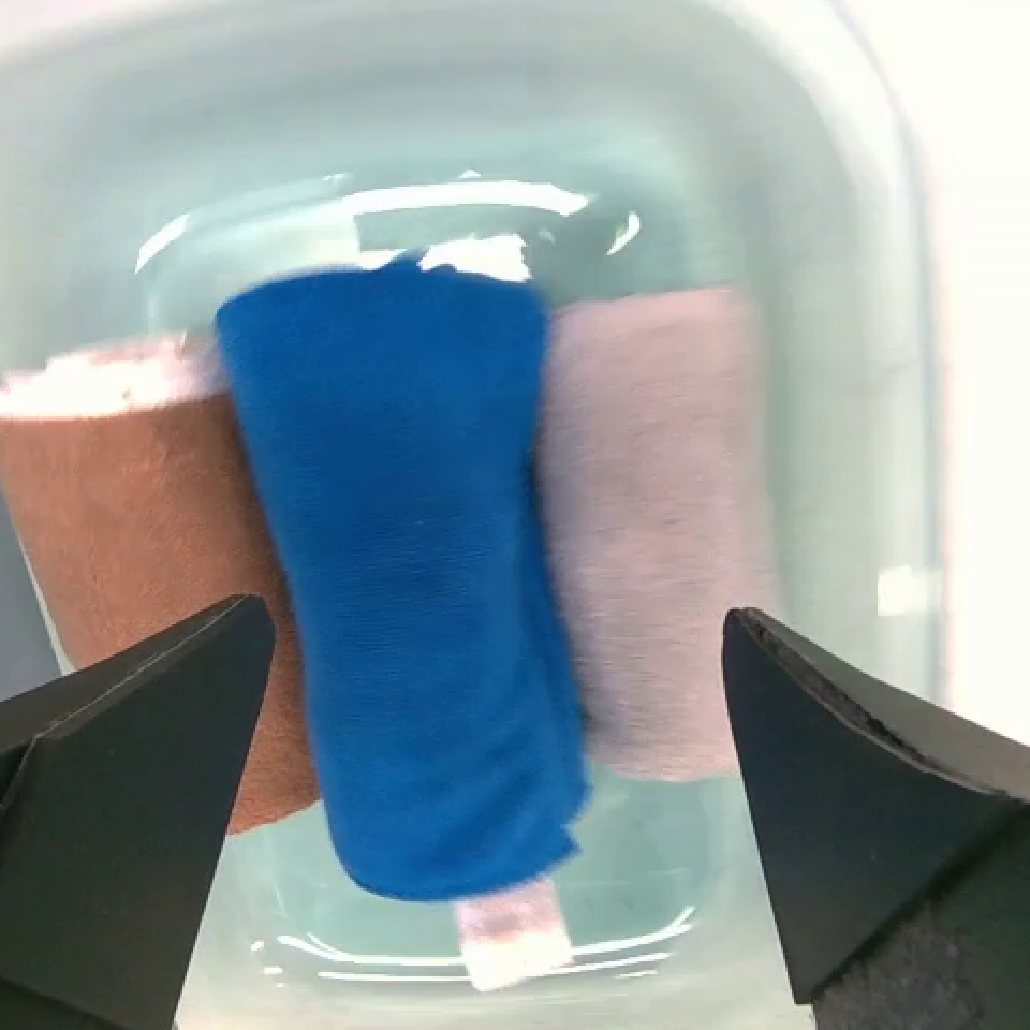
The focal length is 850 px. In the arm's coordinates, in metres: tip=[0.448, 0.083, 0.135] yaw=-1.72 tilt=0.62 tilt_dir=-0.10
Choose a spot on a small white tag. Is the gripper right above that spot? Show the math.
Small white tag: pixel (509, 938)
Where the gripper would land: (513, 525)
Offset right in the image ≈ 0.000 m
Offset up in the image ≈ -0.103 m
Image right, in the arm's axes = (cos(yaw), sin(yaw)) = (cos(-1.72), sin(-1.72)) = (-0.149, -0.989)
Image up, in the arm's axes = (-sin(yaw), cos(yaw)) = (0.989, -0.149)
Move = offset right × image right + offset up × image up = 0.000 × (-0.149, -0.989) + (-0.103) × (0.989, -0.149) = (-0.102, 0.015) m
Target = tip + move = (0.448, 0.083) + (-0.102, 0.015) = (0.346, 0.098) m
Distance to move = √((-0.102)² + 0.015²) = 0.103 m
Lined up (within 0.02 m)? 0.103 ≥ 0.02, so no
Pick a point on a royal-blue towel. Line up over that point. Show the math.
Royal-blue towel: pixel (408, 569)
Where the gripper would land: (513, 525)
Offset right in the image ≈ -0.025 m
Offset up in the image ≈ -0.009 m
Image right, in the arm's axes = (cos(yaw), sin(yaw)) = (cos(-1.72), sin(-1.72)) = (-0.149, -0.989)
Image up, in the arm's axes = (-sin(yaw), cos(yaw)) = (0.989, -0.149)
Move = offset right × image right + offset up × image up = -0.025 × (-0.149, -0.989) + (-0.009) × (0.989, -0.149) = (-0.005, 0.026) m
Target = tip + move = (0.448, 0.083) + (-0.005, 0.026) = (0.443, 0.109) m
Distance to move = √((-0.005)² + 0.026²) = 0.026 m
Lined up to begin with (within 0.02 m)? 0.026 ≥ 0.02, so no
